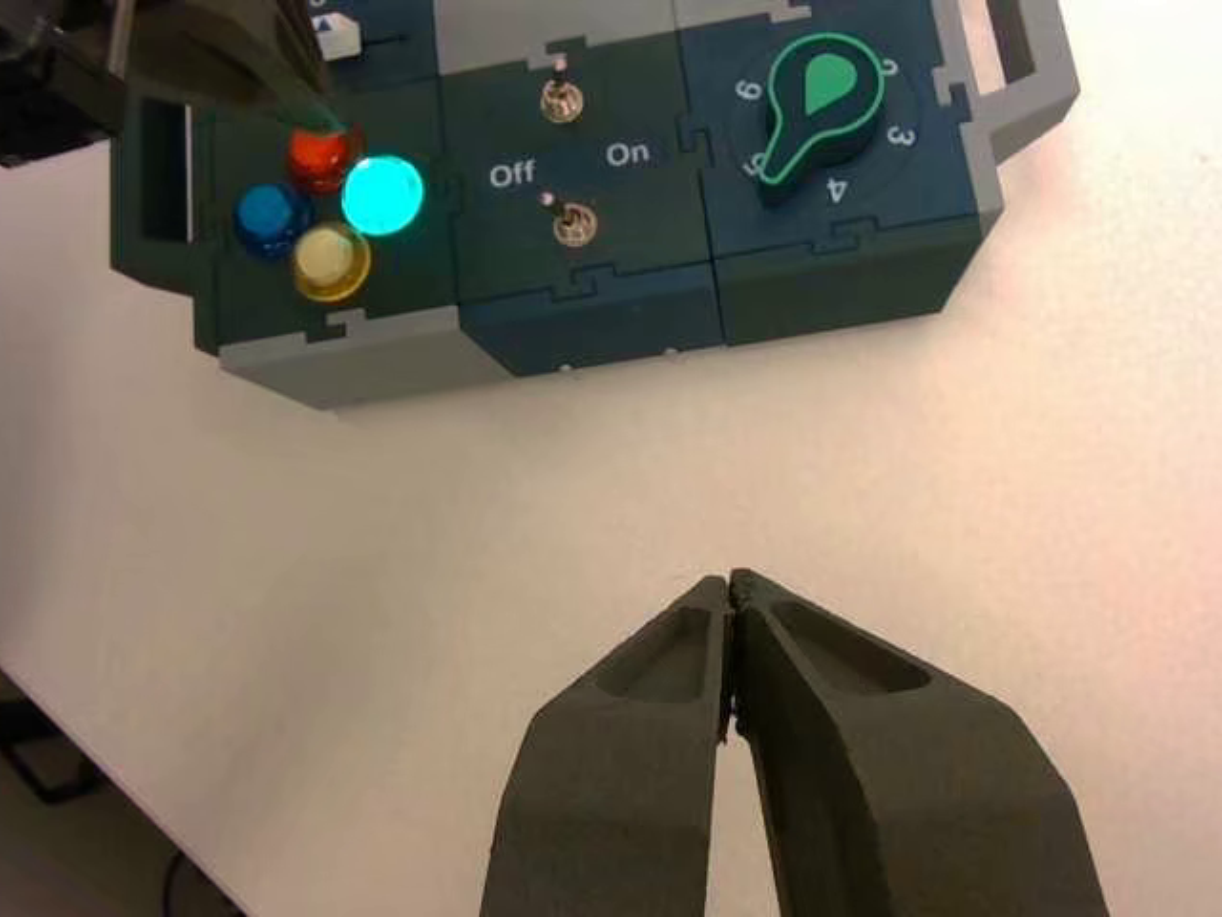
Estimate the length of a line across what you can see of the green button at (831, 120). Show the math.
Actual size ~ 3.8 cm
Edges: (770, 114), (876, 126)
Apparent size = sqrt((876 - 770)**2 + (126 - 114)**2) = 107 px
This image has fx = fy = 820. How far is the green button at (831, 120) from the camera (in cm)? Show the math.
Distance from the camera = focal length * actual size / apparent size = 820 * 3.8 / 107 = 29.1 cm
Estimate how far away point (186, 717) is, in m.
0.39
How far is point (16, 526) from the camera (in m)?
0.41
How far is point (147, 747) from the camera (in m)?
0.39
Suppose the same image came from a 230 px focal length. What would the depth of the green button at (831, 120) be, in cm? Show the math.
Distance from the camera = focal length * actual size / apparent size = 230 * 3.8 / 107 = 8.2 cm
